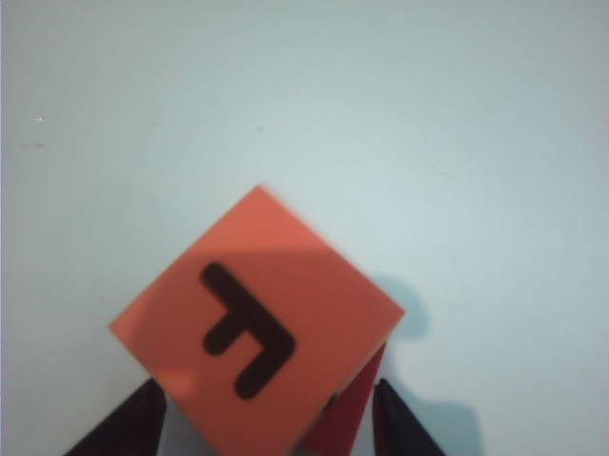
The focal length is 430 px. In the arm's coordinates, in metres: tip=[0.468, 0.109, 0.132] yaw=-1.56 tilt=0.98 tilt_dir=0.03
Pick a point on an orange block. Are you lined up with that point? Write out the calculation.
Orange block: at (259, 325)
Where the gripper would land if lowered vertically: (269, 394)
Gap right in the image ≈ -0.002 m
Gap up in the image ≈ 0.015 m
Image right, in the arm's axes = (cos(yaw), sin(yaw)) = (cos(-1.56), sin(-1.56)) = (0.011, -1.000)
Image up, in the arm's axes = (-sin(yaw), cos(yaw)) = (1.000, 0.011)
Move = gap right · image right + gap up · image up = -0.002 · (0.011, -1.000) + 0.015 · (1.000, 0.011) = (0.015, 0.002) m
Target = tip + move = (0.468, 0.109) + (0.015, 0.002) = (0.483, 0.111) m
Length of the move = √(0.015² + 0.002²) = 0.015 m
Lined up (within 0.02 m)? 0.015 < 0.02, so yes
